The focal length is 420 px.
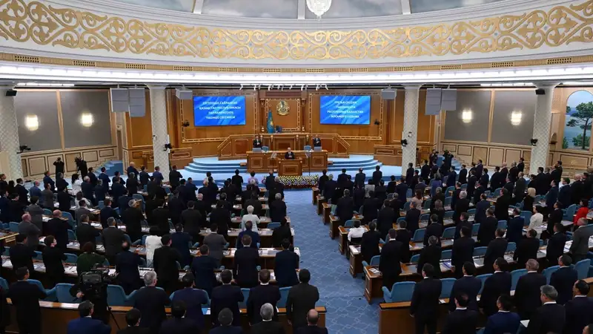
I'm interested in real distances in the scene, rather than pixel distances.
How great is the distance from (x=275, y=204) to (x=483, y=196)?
513cm

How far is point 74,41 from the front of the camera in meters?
11.8

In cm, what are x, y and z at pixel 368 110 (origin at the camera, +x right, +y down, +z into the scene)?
(411, -321, 2395)

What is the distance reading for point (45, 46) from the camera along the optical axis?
36.1 ft

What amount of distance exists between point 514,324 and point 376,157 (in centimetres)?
1885

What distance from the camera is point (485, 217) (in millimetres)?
9062

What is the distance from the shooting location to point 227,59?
51.2 feet

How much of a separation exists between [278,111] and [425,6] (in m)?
10.6

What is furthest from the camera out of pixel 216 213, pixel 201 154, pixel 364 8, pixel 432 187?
pixel 201 154

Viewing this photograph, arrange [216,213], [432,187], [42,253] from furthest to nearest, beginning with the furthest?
[432,187] > [216,213] > [42,253]

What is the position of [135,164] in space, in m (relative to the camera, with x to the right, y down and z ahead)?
(-8.37, -0.13, 21.67)

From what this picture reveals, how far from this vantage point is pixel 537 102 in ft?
56.0

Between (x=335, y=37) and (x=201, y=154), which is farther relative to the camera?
(x=201, y=154)

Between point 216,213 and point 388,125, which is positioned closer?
point 216,213

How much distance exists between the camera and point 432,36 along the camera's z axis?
1470 centimetres

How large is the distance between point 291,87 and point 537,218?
1598 cm

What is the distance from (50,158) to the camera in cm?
2014

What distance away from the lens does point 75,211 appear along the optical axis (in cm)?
1009

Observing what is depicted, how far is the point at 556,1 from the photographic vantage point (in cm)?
1141

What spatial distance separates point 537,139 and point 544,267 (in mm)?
10020

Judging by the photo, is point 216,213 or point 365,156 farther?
point 365,156

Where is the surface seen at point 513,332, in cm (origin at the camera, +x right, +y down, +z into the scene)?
(263, 201, 506)

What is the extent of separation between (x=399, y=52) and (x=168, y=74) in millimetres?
8464
